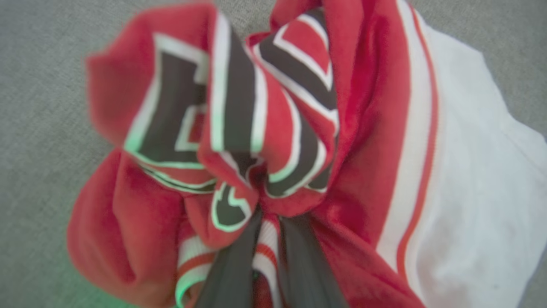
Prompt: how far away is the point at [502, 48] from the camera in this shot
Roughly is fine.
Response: 4 in

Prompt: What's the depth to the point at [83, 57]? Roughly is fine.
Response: 4 in

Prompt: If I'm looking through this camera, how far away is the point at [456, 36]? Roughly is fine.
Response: 4 in

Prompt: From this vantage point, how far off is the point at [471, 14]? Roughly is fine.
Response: 4 in

